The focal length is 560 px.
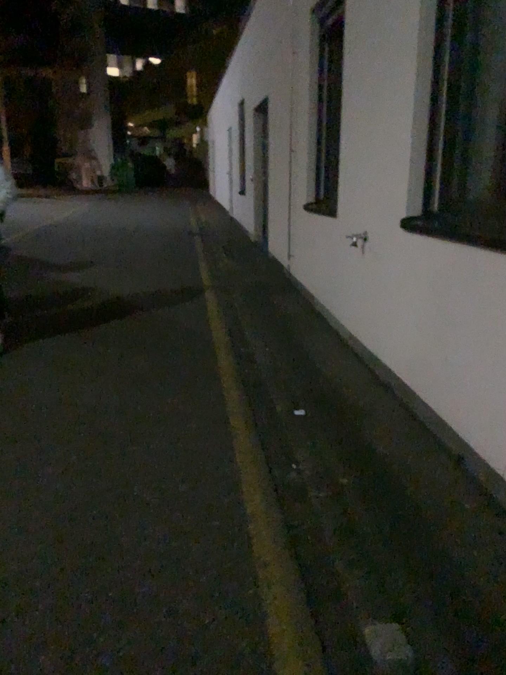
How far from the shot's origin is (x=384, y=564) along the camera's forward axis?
1970 mm

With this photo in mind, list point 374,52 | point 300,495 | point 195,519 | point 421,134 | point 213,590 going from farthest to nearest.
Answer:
point 374,52
point 421,134
point 300,495
point 195,519
point 213,590

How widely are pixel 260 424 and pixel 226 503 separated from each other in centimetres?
77

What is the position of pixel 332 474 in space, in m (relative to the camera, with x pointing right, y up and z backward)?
(0.37, -0.66, -2.53)

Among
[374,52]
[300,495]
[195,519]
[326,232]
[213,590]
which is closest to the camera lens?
[213,590]

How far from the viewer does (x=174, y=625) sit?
5.69 feet

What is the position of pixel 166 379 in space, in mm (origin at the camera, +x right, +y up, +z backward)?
(-564, -326, -3652)

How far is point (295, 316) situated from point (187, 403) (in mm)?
1864

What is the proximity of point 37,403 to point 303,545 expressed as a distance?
190 centimetres

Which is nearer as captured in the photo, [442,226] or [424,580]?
[424,580]

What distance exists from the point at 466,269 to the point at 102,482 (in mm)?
1873

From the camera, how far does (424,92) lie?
9.57ft

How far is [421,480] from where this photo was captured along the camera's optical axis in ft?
7.99

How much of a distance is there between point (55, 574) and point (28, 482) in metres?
0.65

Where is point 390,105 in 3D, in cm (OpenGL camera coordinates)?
(81, 132, -328)

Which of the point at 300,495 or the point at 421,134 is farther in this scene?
the point at 421,134

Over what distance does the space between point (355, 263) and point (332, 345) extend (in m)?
0.67

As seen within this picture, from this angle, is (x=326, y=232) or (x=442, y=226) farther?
(x=326, y=232)

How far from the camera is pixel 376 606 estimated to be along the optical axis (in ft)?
5.89

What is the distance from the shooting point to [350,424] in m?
2.99

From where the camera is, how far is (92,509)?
7.52ft

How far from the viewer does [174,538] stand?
2.13m

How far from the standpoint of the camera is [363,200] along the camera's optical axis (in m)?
3.61
